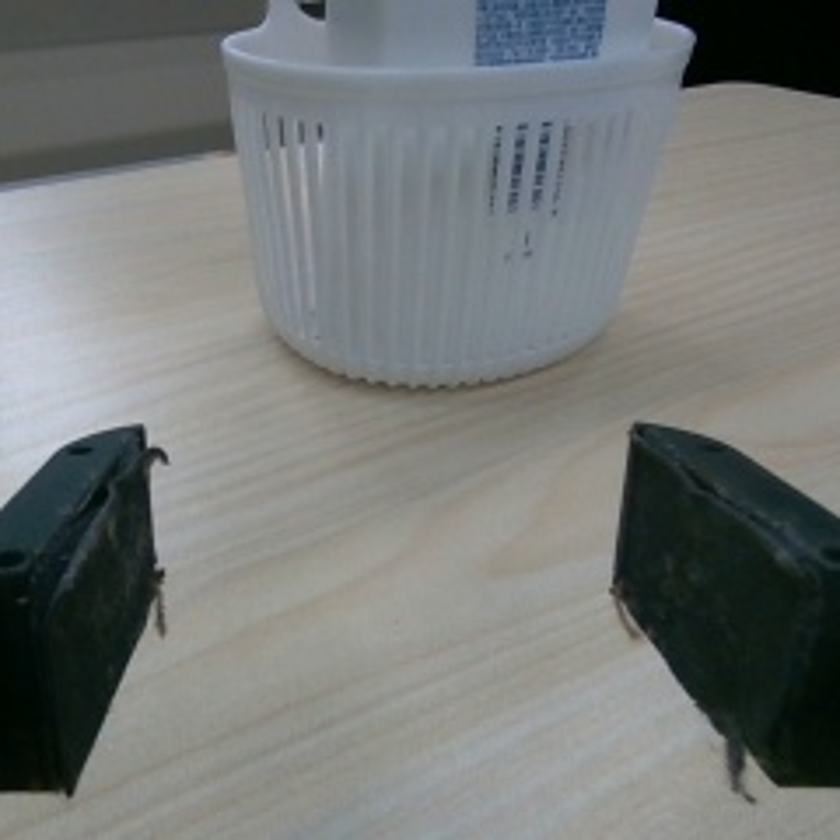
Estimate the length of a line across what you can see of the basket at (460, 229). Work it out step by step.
True size: about 12.5 cm
Edge pixels: (245, 186), (647, 208)
Size in pixels = sqrt((647 - 245)^2 + (208 - 186)^2) = 403 px
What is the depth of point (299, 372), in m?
0.263
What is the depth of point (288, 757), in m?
0.149
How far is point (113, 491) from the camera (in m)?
0.085
